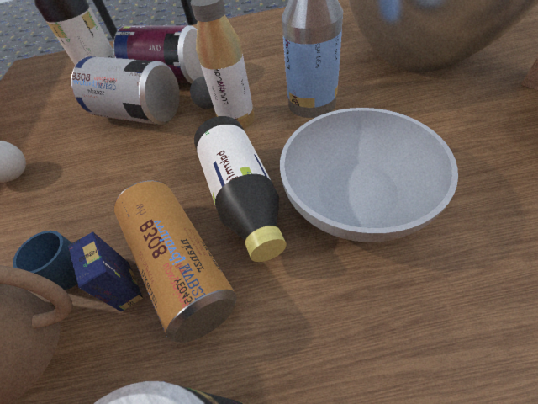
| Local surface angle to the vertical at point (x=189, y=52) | 0° |
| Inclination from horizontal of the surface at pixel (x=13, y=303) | 86° |
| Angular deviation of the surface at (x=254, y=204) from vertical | 63° |
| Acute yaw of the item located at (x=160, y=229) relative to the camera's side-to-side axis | 56° |
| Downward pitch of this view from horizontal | 53° |
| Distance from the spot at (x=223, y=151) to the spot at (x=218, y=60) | 10 cm |
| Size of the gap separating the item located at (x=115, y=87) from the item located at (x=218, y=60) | 6 cm |
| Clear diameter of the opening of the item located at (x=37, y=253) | 3 cm |
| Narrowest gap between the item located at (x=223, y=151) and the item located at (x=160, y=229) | 2 cm |
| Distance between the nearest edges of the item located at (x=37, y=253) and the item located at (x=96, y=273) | 2 cm |
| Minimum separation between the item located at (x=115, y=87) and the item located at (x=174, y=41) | 1 cm |
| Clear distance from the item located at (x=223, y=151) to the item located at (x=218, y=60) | 4 cm |
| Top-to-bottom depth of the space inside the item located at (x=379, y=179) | 4 cm |
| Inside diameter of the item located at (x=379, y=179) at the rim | 13 cm |
